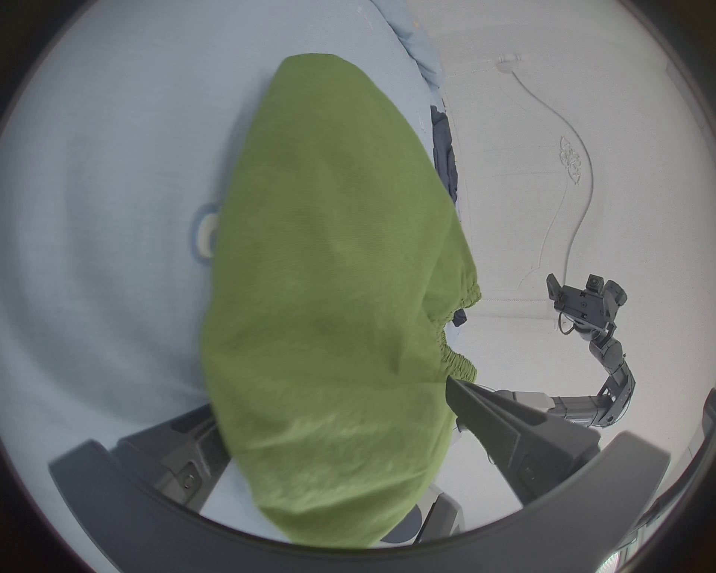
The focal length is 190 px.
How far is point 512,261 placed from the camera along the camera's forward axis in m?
0.673

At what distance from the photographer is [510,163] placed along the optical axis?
612 mm

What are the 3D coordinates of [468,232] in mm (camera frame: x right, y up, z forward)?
(495, 241, 773)

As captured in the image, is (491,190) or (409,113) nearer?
(409,113)

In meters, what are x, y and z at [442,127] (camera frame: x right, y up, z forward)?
(0.232, 0.437, 0.409)

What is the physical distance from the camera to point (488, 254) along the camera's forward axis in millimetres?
731

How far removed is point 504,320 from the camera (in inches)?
27.64

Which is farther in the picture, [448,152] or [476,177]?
[476,177]

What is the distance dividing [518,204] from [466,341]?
2.119ft

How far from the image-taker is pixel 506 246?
26.76 inches

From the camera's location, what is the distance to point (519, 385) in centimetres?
66.0

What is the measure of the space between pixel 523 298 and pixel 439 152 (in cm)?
67.1

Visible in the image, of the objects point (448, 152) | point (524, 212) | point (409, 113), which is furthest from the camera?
point (524, 212)

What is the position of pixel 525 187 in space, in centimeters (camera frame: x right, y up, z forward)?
(70.5, 41.8, 59.4)

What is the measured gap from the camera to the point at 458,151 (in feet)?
2.425

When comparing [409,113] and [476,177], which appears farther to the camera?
[476,177]

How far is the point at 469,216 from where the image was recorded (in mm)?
759

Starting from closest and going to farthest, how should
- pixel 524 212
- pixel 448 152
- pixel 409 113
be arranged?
pixel 409 113 → pixel 448 152 → pixel 524 212

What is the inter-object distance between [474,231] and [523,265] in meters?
0.253

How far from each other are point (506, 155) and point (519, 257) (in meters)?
0.457

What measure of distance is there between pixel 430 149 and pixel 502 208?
55.5cm

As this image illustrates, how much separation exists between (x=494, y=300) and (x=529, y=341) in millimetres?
240

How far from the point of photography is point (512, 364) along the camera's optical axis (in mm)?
678
